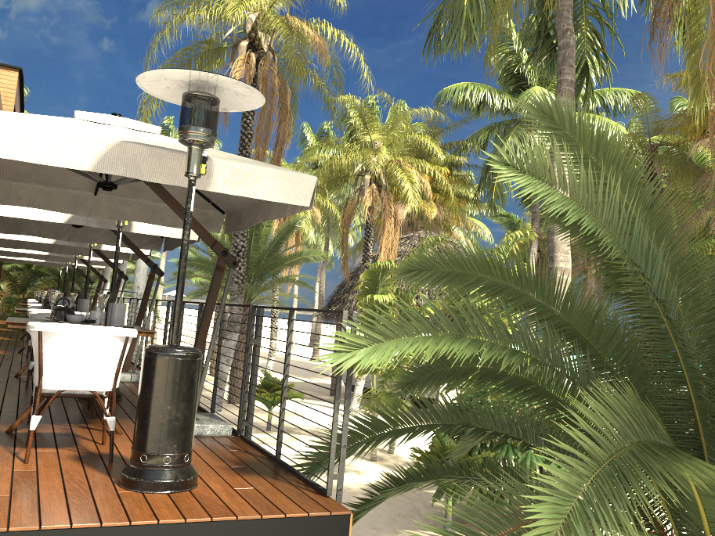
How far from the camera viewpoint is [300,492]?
148 inches

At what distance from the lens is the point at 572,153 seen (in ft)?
14.9

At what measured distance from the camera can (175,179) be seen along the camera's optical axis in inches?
167

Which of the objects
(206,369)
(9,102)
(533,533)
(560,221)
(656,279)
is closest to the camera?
(533,533)

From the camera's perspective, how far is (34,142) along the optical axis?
3.90 m

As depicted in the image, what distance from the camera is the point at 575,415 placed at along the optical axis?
104 inches

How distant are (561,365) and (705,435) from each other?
919mm

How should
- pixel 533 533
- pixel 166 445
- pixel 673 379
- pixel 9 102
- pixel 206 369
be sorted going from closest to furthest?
pixel 533 533, pixel 166 445, pixel 673 379, pixel 206 369, pixel 9 102

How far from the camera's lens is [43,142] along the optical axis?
12.9ft

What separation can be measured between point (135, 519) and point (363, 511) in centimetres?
210

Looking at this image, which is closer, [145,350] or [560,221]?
[145,350]

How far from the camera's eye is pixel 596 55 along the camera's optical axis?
13.7 m

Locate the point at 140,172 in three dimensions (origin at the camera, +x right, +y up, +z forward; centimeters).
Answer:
(-129, 57, 415)

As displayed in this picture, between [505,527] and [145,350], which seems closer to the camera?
[505,527]

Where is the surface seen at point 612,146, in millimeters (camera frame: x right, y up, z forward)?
(1659, 789, 4465)

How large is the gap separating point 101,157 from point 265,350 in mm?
50416

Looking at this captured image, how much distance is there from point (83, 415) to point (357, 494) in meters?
6.35

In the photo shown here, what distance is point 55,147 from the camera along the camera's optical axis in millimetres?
3958

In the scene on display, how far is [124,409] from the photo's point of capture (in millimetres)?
6110

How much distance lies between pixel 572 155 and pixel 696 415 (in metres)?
1.77

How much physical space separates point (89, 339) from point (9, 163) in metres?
2.48

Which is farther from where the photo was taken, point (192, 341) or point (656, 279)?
point (192, 341)

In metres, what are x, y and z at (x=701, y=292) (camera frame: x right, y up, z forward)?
(2.12, -0.15, 4.24)
